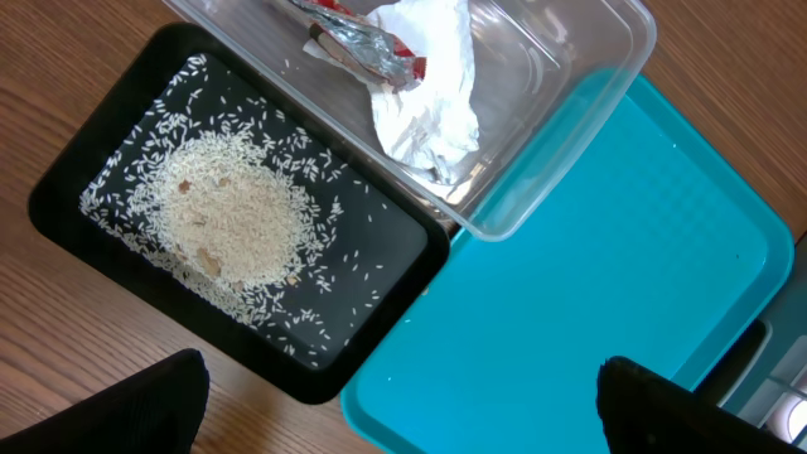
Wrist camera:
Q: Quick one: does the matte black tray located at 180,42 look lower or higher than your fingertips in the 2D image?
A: higher
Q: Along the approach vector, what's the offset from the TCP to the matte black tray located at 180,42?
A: 277 mm
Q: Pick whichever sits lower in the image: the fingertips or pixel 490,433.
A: pixel 490,433
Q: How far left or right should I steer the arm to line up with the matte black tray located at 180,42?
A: 175 mm left
